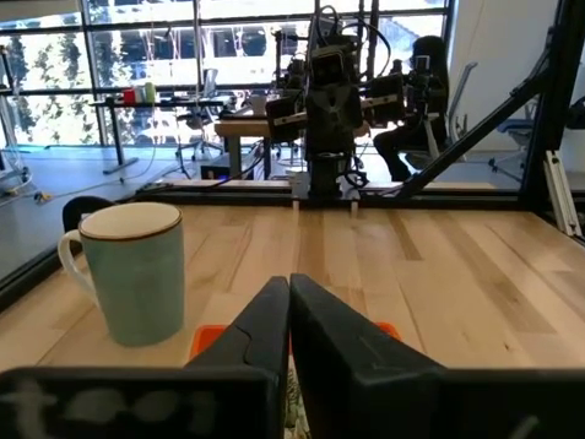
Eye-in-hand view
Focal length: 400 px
**Does the camera see the point at (x=328, y=151) at a greater distance than the point at (x=182, y=22)? Format: JSON**
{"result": false}

**Of the point at (x=248, y=286) and the point at (x=109, y=163), which is a longer way from the camera? Format: JSON**
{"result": "point at (x=109, y=163)"}

**For the point at (x=155, y=41) and the point at (x=221, y=209), how much farther from the camera is the first in metres? Format: JSON**
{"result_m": 3.41}

